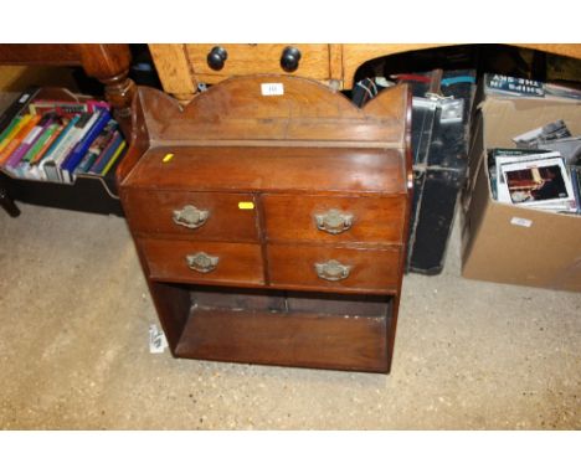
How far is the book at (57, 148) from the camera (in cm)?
220.7
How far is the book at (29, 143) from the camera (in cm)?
226.6
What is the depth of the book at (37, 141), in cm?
226.0
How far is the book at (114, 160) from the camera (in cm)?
221.4
